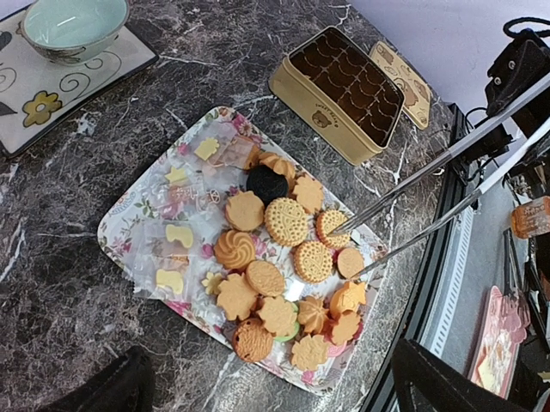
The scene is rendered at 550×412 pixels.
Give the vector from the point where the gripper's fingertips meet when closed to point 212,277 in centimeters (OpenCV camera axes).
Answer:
(-5.4, 1.2, 17.7)

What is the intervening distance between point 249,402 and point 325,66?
1.434 feet

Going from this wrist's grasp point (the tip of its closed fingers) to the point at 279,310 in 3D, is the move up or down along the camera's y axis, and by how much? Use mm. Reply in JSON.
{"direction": "down", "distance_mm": 44}

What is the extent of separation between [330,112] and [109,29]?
0.284m

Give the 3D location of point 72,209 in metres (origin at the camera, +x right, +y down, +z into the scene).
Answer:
(-0.183, 0.002, 0.236)

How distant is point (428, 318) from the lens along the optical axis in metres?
0.394

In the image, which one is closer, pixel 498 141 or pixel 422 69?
pixel 498 141

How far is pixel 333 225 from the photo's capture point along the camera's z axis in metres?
0.344

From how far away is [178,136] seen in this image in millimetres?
307

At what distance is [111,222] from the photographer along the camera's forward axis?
241 mm

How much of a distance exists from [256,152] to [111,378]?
292 millimetres

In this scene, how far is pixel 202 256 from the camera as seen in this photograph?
0.275 m

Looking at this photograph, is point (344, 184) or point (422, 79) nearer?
point (344, 184)

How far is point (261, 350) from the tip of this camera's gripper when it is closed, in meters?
0.179

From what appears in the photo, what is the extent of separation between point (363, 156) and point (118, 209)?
310mm

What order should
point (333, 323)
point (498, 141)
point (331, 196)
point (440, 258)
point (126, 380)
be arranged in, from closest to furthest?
point (126, 380)
point (333, 323)
point (331, 196)
point (440, 258)
point (498, 141)

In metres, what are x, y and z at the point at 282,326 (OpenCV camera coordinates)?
(0.014, 0.111, 0.261)

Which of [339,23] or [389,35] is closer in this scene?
[339,23]

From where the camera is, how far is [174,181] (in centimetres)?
28.1

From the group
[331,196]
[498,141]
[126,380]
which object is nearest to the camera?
[126,380]

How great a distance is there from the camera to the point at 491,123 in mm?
146

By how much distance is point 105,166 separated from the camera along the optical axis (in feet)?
0.859

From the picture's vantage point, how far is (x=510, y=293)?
1.623 feet

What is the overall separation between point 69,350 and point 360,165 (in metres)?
0.427

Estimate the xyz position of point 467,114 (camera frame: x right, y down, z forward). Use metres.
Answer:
(0.592, -0.276, 0.710)

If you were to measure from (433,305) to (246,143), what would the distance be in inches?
14.90

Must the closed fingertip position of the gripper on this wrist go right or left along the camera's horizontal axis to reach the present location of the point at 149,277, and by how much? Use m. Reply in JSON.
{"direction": "left", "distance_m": 0.104}
